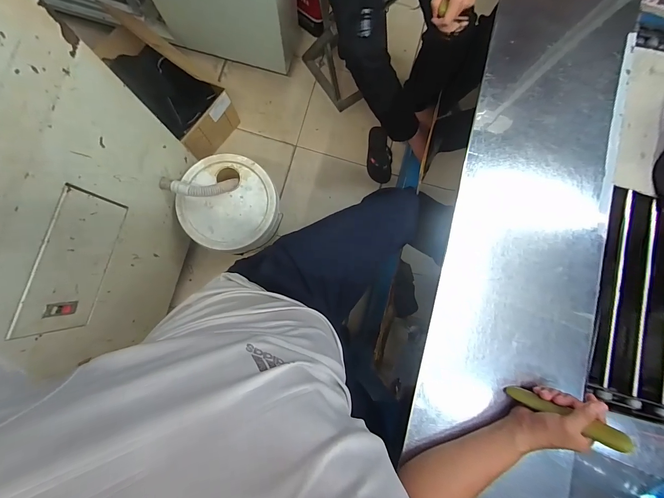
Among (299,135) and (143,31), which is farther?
(299,135)

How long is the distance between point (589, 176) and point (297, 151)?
1012mm

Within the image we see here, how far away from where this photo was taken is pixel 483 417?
55.7 cm

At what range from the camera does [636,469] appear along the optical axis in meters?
0.609

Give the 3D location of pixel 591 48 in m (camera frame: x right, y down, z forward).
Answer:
(0.525, -0.406, 0.632)

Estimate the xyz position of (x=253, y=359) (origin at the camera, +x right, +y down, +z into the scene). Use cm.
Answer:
(-6.6, 9.2, 26.1)

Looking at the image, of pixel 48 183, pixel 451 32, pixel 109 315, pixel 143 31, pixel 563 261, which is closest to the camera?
pixel 48 183

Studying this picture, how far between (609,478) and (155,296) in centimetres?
119.5

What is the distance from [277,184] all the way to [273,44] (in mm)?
503

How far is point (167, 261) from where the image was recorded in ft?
3.315

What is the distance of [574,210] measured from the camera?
23.93 inches

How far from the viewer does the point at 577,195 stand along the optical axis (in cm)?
60.8

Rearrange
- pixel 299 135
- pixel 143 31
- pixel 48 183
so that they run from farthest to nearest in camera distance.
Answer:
pixel 299 135, pixel 143 31, pixel 48 183

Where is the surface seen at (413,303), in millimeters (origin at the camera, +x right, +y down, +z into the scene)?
(161, 108, 615)

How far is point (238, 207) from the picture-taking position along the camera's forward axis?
0.972 metres

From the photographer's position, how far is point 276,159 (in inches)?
52.61

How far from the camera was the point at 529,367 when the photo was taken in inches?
22.17

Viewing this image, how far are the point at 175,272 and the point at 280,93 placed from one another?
0.850 metres

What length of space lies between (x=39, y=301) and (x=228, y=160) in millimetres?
584

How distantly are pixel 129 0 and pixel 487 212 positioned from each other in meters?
1.424

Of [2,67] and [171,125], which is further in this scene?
[171,125]

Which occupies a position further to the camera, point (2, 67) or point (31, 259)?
point (31, 259)

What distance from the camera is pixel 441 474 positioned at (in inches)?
20.18
